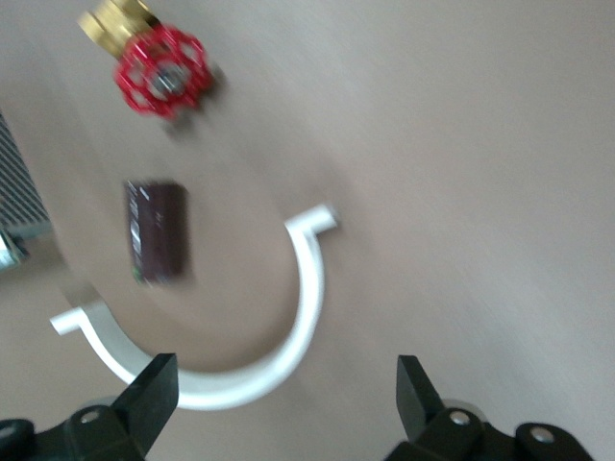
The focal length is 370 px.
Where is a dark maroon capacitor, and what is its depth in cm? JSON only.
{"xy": [156, 233], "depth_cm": 22.3}
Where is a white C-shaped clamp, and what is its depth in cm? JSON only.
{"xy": [306, 289], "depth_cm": 21.3}
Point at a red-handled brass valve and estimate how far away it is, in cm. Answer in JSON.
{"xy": [159, 72], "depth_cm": 19.1}
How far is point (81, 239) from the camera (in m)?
0.26
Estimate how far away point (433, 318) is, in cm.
23.0
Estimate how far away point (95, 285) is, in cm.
26.1
